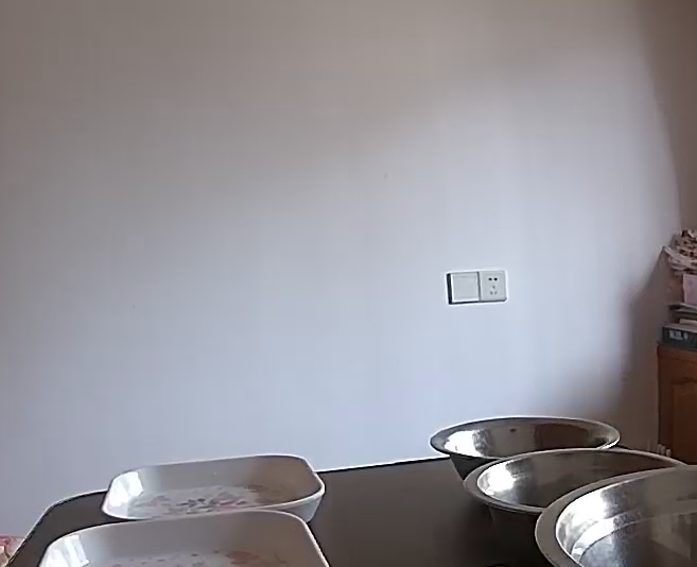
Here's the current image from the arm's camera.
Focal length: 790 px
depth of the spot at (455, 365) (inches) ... 83.4
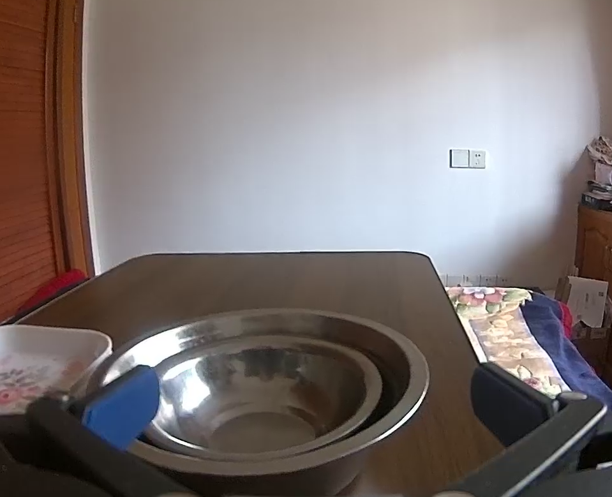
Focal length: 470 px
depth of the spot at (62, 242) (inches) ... 52.4
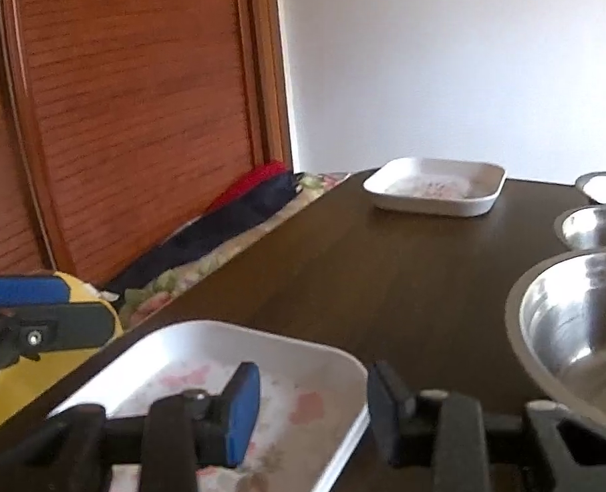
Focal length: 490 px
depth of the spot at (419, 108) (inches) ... 80.1
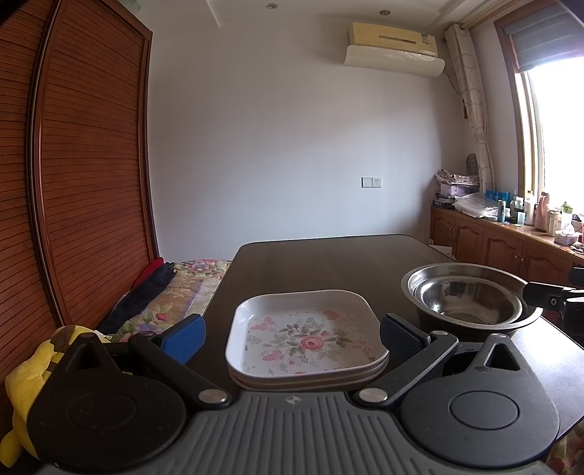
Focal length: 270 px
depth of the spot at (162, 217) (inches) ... 83.4
